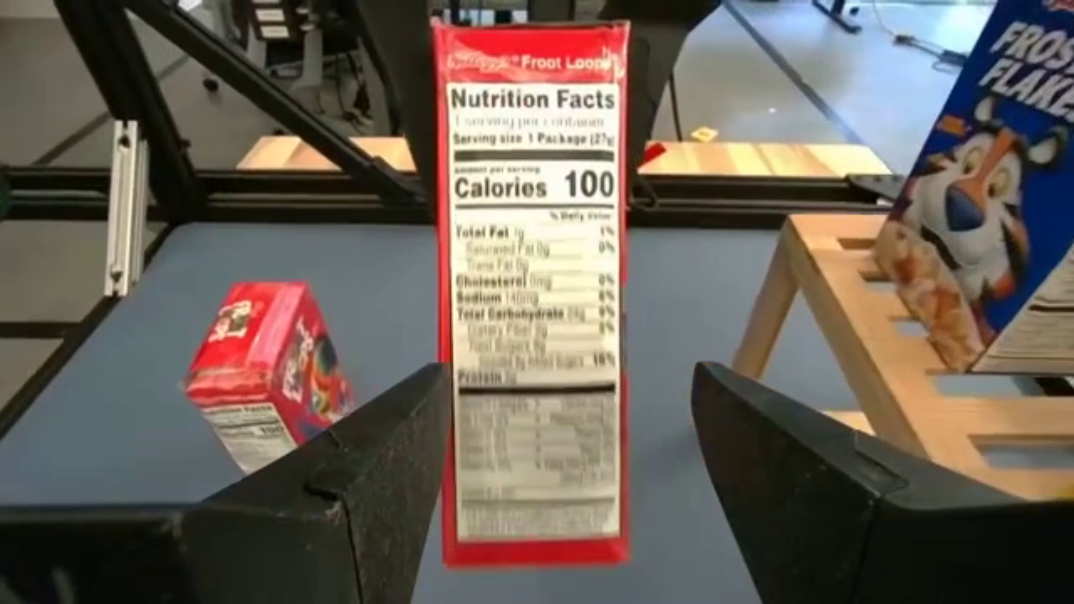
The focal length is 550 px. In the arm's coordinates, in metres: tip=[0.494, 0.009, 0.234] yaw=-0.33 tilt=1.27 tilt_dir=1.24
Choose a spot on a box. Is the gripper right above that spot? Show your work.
Box: pixel (271, 393)
Where the gripper would land: (583, 393)
Offset right in the image ≈ -0.132 m
Offset up in the image ≈ 0.099 m
Image right, in the arm's axes = (cos(yaw), sin(yaw)) = (cos(-0.33), sin(-0.33)) = (0.946, -0.324)
Image up, in the arm's axes = (-sin(yaw), cos(yaw)) = (0.324, 0.946)
Move = offset right · image right + offset up · image up = -0.132 · (0.946, -0.324) + 0.099 · (0.324, 0.946) = (-0.093, 0.136) m
Goal = tip + move = (0.494, 0.009) + (-0.093, 0.136) = (0.401, 0.145) m
Distance to move = √((-0.093)² + 0.136²) = 0.165 m
Lined up (within 0.02 m)? 0.165 ≥ 0.02, so no
